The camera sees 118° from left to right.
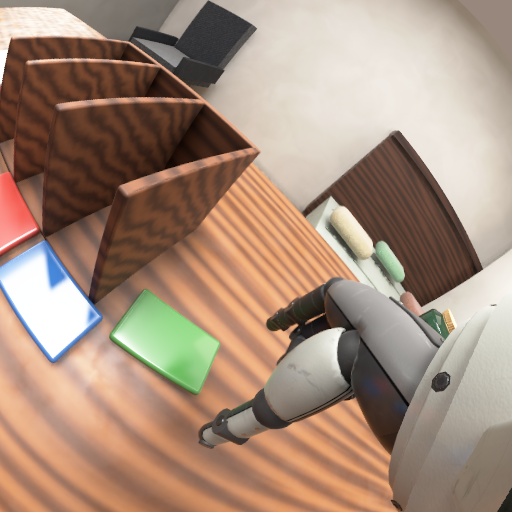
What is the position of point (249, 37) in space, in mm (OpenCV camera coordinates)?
(-58, -1944, 1605)

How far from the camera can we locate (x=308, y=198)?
224.0 centimetres

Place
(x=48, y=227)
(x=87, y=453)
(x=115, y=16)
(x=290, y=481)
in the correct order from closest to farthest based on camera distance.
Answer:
(x=87, y=453) < (x=48, y=227) < (x=290, y=481) < (x=115, y=16)

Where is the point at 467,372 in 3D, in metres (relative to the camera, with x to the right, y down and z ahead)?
(0.034, 0.019, 0.026)

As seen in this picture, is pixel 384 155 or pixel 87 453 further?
pixel 384 155

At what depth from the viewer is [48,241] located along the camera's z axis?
16.4cm

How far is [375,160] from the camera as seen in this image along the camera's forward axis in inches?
63.66

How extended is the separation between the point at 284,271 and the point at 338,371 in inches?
12.08

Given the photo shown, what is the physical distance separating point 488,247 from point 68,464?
112.69 inches

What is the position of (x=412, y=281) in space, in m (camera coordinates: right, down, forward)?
(1.408, 0.229, 1.920)

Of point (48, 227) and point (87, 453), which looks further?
point (48, 227)

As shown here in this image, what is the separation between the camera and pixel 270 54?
168.9cm

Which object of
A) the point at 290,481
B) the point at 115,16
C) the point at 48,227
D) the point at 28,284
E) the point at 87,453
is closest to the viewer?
the point at 87,453

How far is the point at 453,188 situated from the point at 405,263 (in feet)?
2.69

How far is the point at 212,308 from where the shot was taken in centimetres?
25.3

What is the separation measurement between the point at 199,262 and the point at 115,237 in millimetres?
160

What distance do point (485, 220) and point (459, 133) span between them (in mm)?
835

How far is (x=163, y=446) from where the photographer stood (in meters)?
0.14

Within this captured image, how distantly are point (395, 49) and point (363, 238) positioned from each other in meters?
1.64

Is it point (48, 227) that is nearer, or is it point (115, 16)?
point (48, 227)

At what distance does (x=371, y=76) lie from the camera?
4.893 feet

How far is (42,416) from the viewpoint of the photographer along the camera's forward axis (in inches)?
3.91

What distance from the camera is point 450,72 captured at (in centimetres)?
116.6
